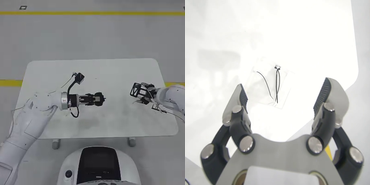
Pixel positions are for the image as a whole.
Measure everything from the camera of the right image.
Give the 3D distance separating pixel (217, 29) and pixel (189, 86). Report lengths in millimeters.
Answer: 118mm
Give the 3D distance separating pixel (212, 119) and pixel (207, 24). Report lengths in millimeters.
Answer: 188mm
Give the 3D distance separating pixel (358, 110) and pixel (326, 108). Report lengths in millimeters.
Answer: 2377mm
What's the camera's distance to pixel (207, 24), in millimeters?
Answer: 154mm
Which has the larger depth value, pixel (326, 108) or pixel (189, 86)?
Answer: pixel (189, 86)
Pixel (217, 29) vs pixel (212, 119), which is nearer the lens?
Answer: pixel (217, 29)
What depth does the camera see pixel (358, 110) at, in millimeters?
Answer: 1804mm
